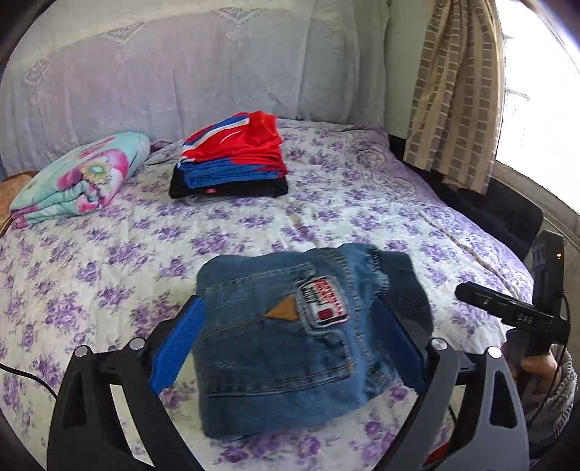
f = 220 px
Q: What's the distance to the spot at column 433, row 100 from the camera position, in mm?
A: Maybe 525mm.
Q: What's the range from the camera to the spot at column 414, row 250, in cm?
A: Close to 37.8cm.
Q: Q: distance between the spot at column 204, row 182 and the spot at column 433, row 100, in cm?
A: approx 76.1cm
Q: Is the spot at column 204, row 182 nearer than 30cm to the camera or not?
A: No.
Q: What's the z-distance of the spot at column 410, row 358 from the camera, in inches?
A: Close to 2.7in.
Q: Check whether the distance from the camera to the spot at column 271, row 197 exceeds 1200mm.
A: No.
